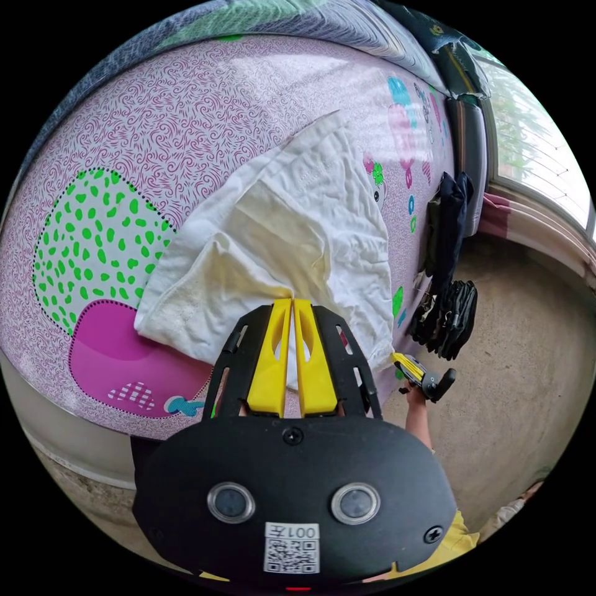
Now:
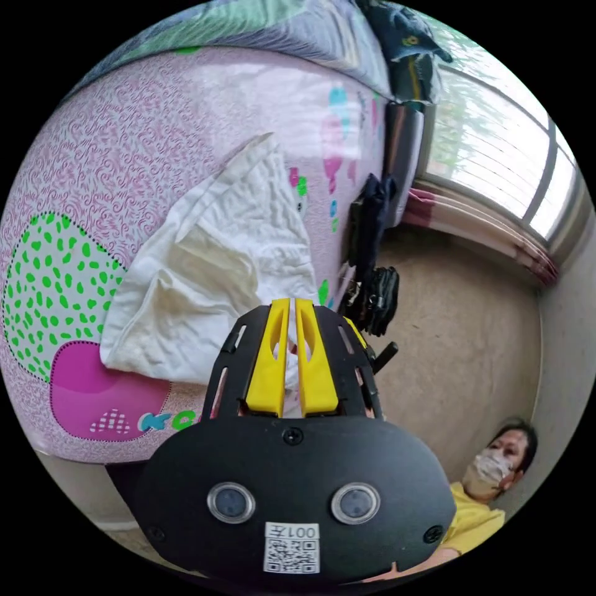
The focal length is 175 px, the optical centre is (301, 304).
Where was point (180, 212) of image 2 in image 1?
[244, 178]
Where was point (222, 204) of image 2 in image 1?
[291, 173]
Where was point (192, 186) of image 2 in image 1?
[256, 154]
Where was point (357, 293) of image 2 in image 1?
[432, 307]
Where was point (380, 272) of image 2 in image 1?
[457, 286]
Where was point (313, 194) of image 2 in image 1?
[390, 185]
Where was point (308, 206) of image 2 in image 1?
[385, 197]
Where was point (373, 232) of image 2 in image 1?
[453, 237]
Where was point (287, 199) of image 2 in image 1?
[363, 181]
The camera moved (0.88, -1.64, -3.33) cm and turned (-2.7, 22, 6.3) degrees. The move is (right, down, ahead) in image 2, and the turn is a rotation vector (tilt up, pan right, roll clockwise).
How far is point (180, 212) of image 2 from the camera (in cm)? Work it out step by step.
Same point in image 1: (244, 178)
Lens distortion: too large to triangulate
Depth ≈ 10.6 cm
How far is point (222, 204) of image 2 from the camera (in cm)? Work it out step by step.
Same point in image 1: (291, 173)
Lens distortion: too large to triangulate
Depth ≈ 13.0 cm
